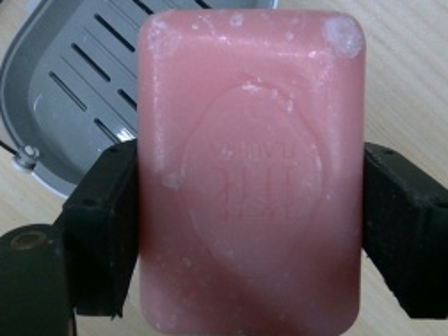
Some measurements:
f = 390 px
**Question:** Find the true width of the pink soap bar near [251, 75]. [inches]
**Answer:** 1.9 inches

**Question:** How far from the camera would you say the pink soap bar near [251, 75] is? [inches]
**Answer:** 3.2 inches

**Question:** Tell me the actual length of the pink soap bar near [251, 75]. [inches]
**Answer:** 2.9 inches

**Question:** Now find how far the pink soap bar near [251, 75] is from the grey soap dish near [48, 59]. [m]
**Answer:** 0.122 metres

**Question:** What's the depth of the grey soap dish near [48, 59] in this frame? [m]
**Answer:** 0.171 metres

